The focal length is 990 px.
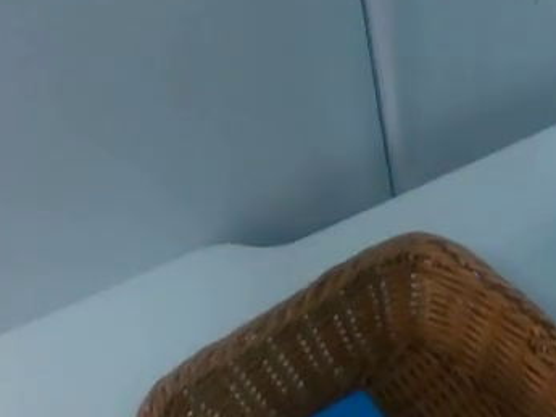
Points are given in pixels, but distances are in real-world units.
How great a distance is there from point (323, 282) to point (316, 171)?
137mm

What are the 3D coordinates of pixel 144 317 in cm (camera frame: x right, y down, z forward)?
(-8.2, 6.7, 60.5)

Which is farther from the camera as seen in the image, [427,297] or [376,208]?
[376,208]

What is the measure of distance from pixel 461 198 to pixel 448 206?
1.1cm

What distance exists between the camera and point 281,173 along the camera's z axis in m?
0.624

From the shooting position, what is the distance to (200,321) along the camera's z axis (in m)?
0.593

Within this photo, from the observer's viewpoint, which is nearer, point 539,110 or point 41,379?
point 41,379

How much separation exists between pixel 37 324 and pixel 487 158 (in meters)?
0.304

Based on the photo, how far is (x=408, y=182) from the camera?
67.6cm

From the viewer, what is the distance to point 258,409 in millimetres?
513

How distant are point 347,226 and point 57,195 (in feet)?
0.585

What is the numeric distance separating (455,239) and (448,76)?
106mm

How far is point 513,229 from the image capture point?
1.953ft

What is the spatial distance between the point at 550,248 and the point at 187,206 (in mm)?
220

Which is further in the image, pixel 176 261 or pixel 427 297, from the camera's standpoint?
pixel 176 261

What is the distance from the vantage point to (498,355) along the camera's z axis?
1.617 ft

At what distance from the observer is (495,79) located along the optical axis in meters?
0.648

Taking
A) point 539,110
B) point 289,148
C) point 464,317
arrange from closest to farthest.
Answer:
point 464,317 < point 289,148 < point 539,110

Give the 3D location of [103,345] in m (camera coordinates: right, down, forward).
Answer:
(-0.104, 0.082, 0.596)

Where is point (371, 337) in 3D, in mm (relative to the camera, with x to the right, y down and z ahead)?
(51, 70, 533)

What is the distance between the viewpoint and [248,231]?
0.645 meters

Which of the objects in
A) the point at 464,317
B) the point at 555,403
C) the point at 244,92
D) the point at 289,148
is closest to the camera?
the point at 555,403

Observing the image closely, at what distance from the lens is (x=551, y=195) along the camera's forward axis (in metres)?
0.608
